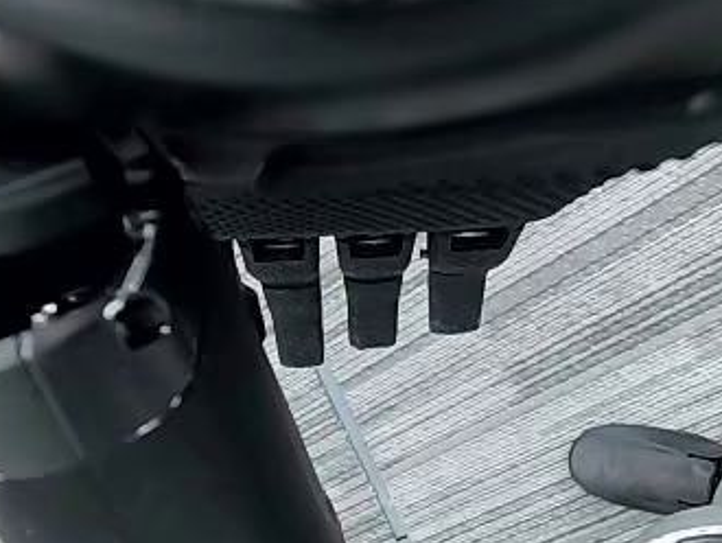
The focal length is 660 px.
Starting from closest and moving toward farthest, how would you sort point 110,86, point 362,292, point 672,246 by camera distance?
point 110,86 → point 362,292 → point 672,246

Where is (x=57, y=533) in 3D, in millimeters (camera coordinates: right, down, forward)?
(-31, 26, 61)

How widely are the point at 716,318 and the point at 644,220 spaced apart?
99mm

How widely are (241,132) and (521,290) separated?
23.19 inches

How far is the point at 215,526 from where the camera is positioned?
6.6 cm

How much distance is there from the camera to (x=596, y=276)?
0.60 metres

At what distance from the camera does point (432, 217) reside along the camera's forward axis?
0.08m

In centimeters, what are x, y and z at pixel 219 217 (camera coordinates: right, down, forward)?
(-1.5, -0.6, 7.1)

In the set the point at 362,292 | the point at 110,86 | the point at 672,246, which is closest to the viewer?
the point at 110,86

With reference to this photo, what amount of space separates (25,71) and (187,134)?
1.3 cm

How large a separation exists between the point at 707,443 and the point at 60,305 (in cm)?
56.9

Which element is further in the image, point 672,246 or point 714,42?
point 672,246

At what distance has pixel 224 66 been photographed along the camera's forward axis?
0.158 ft

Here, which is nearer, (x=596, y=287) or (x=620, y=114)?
(x=620, y=114)

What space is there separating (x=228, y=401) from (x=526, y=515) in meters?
0.58

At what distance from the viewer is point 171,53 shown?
0.05m

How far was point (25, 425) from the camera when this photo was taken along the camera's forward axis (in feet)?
0.19

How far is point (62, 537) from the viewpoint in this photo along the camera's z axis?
61 mm

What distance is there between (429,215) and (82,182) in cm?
3.8

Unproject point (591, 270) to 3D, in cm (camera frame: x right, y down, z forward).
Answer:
(19.6, 0.3, 60.6)

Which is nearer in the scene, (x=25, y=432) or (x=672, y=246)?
(x=25, y=432)

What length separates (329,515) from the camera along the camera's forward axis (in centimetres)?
8.4

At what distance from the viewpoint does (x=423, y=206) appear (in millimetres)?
74
